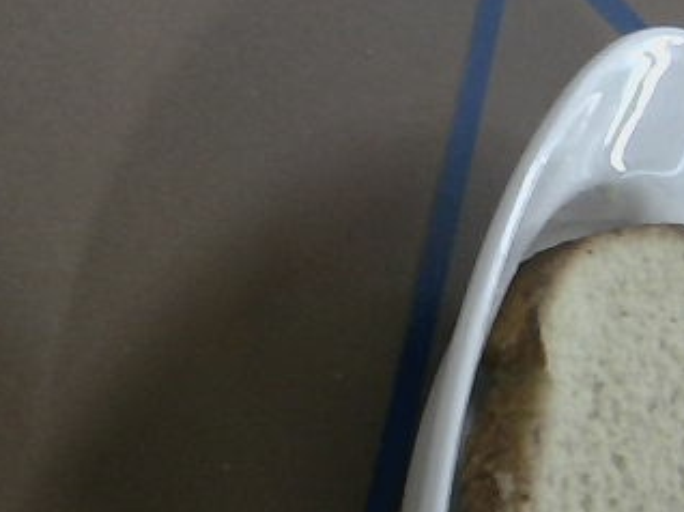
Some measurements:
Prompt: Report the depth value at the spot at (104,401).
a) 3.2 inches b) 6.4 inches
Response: b

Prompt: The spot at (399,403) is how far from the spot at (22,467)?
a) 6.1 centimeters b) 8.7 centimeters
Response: b

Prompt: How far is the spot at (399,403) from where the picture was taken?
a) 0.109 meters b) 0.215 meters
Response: b

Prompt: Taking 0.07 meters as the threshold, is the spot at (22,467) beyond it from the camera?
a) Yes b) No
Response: a

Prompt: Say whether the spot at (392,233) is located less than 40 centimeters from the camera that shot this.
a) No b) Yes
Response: b

